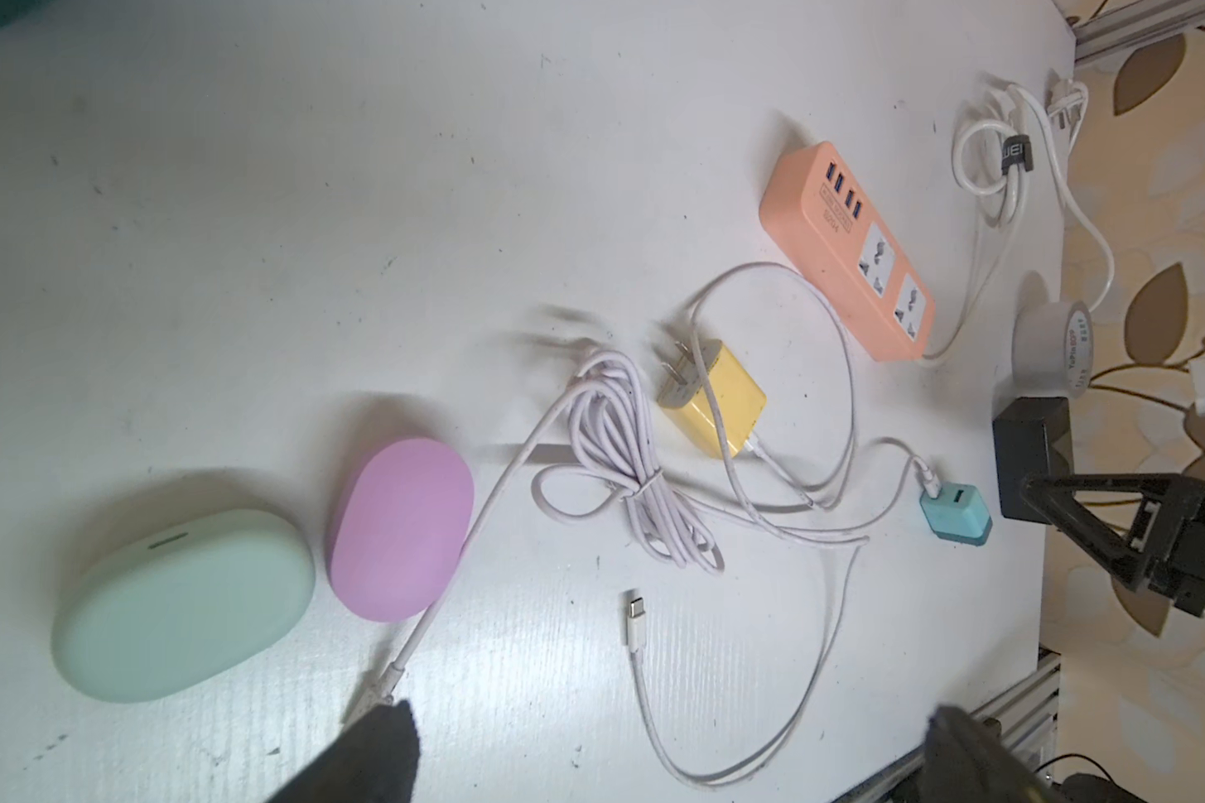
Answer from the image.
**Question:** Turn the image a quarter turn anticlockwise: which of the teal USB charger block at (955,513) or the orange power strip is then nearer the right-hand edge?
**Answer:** The teal USB charger block

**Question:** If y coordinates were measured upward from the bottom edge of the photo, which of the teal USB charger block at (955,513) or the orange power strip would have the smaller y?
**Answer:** The teal USB charger block

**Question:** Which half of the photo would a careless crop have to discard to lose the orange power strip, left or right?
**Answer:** Right

